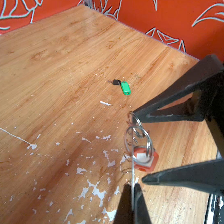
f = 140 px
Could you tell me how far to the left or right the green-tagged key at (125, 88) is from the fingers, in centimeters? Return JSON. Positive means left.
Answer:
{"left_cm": 1.5}
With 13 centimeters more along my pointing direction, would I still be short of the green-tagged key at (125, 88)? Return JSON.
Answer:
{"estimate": true}
